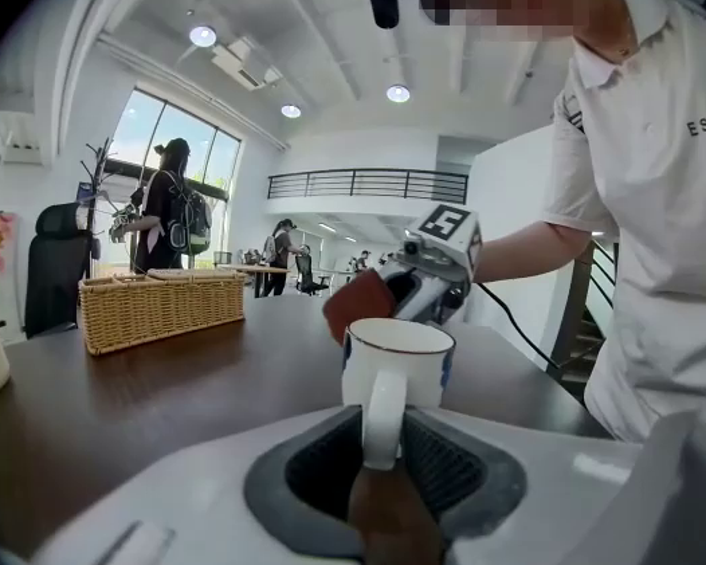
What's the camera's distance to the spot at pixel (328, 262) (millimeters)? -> 7030 mm
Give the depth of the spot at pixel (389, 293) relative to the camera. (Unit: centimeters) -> 21 cm
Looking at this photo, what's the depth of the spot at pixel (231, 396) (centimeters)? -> 17 cm
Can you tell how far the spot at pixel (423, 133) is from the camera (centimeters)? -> 472 cm
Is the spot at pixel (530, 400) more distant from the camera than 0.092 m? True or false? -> true
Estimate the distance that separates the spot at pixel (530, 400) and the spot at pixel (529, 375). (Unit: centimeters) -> 9 cm
